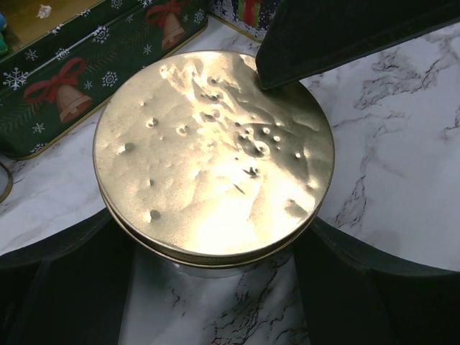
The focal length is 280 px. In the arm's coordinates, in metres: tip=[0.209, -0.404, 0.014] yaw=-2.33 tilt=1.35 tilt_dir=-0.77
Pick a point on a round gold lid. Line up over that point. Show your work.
Round gold lid: at (214, 164)
Spot straight below the gripper: (219, 211)
Error right in the image ≈ -0.002 m
Error up in the image ≈ -0.006 m (as if seen from straight overhead; perspective puts the point's pixel above the landing spot)
Image right, in the arm's axes = (cos(yaw), sin(yaw)) = (cos(-2.33), sin(-2.33)) = (-0.688, -0.725)
Image up, in the arm's axes = (-sin(yaw), cos(yaw)) = (0.725, -0.688)
Move = error right × image right + error up × image up = -0.002 × (-0.688, -0.725) + (-0.006) × (0.725, -0.688) = (-0.003, 0.006) m
Target = tip + move = (0.209, -0.404) + (-0.003, 0.006) = (0.206, -0.398) m
Length of the move = √((-0.003)² + 0.006²) = 0.007 m
Lined up to begin with (within 0.02 m)? 0.007 < 0.02, so yes
